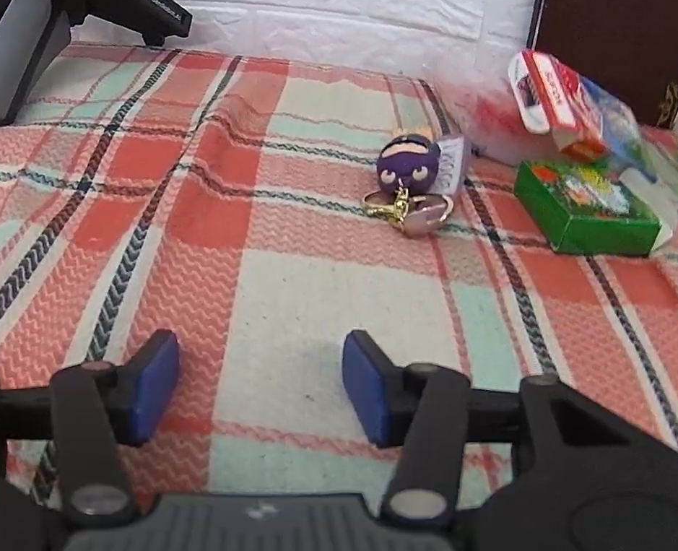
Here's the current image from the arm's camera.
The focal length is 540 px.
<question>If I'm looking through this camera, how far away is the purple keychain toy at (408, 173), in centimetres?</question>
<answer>23.6 cm</answer>
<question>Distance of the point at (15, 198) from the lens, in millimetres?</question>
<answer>204 mm</answer>
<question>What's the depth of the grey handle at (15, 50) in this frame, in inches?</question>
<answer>9.9 in</answer>
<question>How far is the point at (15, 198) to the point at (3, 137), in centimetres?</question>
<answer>6.1 cm</answer>
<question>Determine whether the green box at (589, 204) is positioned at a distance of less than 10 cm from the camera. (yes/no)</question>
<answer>no</answer>
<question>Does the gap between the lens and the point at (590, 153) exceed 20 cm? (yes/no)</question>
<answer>yes</answer>
